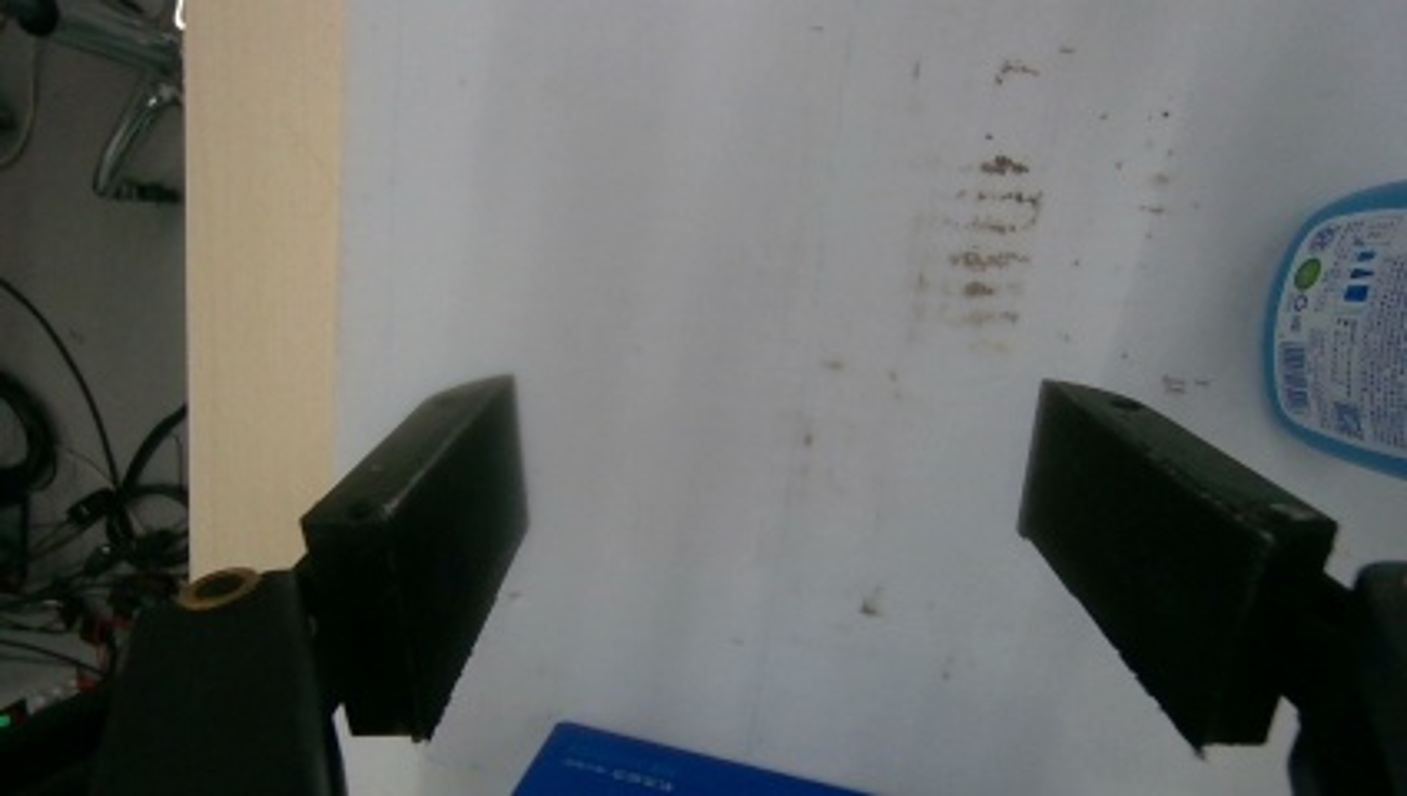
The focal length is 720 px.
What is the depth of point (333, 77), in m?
0.320
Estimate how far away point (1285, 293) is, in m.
0.244
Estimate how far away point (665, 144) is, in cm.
28.1
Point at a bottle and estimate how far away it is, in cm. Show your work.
Location: (1335, 320)
Opposite edges: (1335, 203), (1335, 452)
Size in pixels = 452 - 203 = 249 px
Actual size ~ 8.1 cm
Distance from the camera = focal length * actual size / size in pixels = 720 * 8.1 / 249 = 23.4 cm
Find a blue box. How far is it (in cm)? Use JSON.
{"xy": [589, 764], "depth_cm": 30.4}
